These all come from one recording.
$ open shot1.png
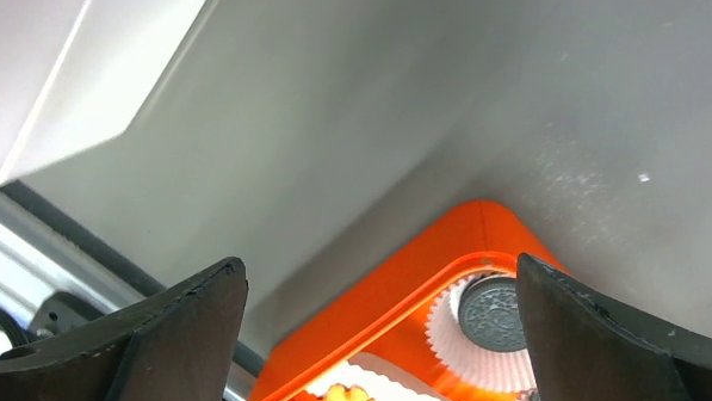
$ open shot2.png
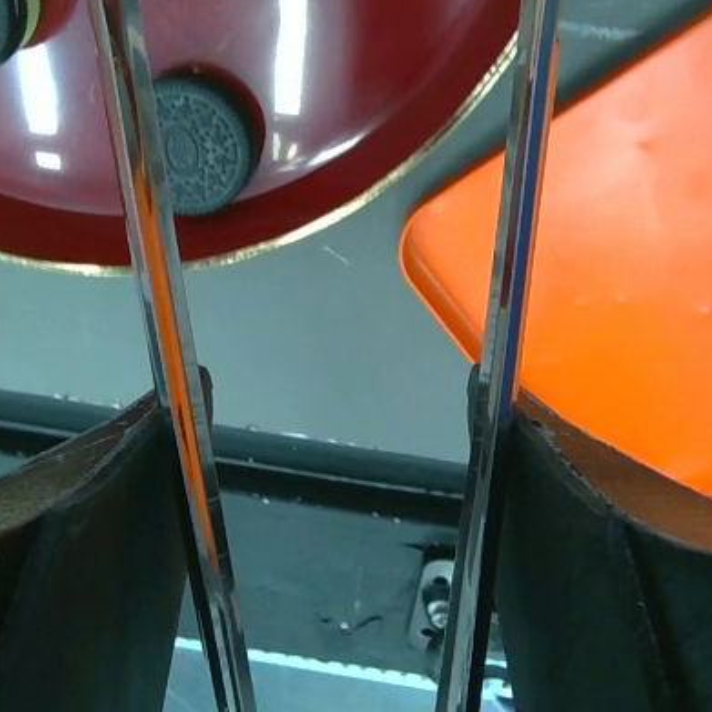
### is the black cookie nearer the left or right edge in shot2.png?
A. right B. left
B. left

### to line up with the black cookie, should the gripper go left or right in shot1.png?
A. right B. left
A. right

